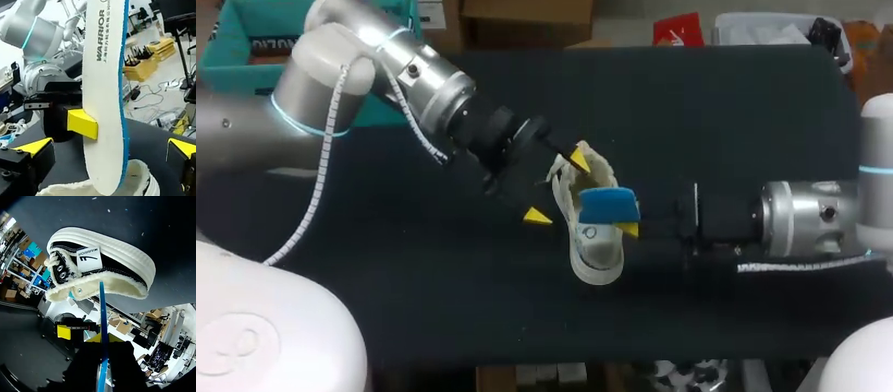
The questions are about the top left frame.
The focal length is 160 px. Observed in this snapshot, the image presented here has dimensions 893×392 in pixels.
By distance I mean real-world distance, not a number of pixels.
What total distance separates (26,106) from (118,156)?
148mm

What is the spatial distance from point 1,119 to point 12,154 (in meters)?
1.289

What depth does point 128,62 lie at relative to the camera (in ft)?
7.586

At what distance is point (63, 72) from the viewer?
335 mm

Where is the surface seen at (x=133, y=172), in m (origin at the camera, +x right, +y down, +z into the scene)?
(0.048, 0.106, 0.207)

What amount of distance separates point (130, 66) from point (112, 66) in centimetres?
215.2

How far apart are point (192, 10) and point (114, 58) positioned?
54.96 inches

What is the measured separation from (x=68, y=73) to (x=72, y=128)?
3.719 ft

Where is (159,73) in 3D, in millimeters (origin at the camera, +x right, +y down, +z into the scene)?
(880, -339, 2182)

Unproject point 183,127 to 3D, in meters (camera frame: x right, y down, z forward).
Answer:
(0.674, 0.247, 1.141)

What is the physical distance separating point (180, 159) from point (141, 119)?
5.065ft

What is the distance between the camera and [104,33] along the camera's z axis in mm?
138

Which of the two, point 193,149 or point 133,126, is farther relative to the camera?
point 133,126

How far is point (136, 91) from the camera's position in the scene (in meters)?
1.984

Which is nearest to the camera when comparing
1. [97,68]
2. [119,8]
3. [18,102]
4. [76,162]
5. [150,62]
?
[119,8]

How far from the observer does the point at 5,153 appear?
7.4 cm

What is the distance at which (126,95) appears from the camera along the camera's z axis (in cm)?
194.9

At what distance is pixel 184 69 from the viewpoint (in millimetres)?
1492

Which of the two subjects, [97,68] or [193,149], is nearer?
[193,149]

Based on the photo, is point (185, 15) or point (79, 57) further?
point (79, 57)

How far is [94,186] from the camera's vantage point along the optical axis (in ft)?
0.619

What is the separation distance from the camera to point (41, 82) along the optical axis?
28.0 cm

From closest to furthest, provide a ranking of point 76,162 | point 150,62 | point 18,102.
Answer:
point 76,162, point 150,62, point 18,102
